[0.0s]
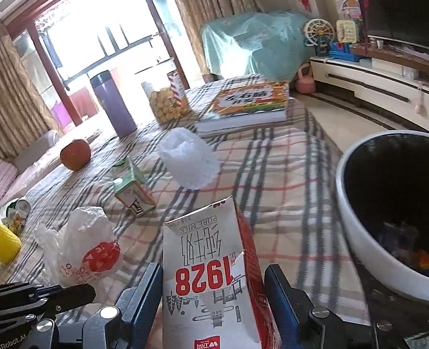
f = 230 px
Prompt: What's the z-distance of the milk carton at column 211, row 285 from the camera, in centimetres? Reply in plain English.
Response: The depth is 9 cm.

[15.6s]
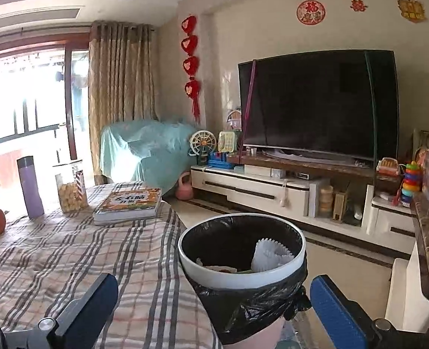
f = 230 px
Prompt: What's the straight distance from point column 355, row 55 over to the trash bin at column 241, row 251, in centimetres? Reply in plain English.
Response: They're about 141 cm apart.

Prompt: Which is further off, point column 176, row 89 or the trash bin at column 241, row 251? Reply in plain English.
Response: Farther: point column 176, row 89

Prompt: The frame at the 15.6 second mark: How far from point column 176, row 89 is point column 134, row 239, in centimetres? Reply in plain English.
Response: 263 cm or so.

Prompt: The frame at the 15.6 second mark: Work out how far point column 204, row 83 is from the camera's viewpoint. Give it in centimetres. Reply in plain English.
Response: Roughly 225 cm.

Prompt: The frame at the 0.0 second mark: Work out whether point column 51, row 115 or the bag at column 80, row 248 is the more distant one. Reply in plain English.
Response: It's point column 51, row 115.

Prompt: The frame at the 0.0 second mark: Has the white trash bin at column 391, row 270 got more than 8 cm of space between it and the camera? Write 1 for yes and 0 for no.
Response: 1

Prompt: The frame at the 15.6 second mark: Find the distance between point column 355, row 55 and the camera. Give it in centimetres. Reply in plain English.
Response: 111 cm, roughly.

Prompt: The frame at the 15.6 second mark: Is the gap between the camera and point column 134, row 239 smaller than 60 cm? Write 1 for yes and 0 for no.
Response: 1

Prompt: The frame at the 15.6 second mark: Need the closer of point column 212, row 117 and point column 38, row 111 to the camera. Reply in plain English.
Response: Closer: point column 212, row 117

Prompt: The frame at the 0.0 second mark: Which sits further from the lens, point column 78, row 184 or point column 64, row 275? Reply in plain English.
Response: Looks like point column 78, row 184.

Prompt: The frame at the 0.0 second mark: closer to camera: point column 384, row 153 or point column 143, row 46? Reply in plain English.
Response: Point column 384, row 153, by the look of it.

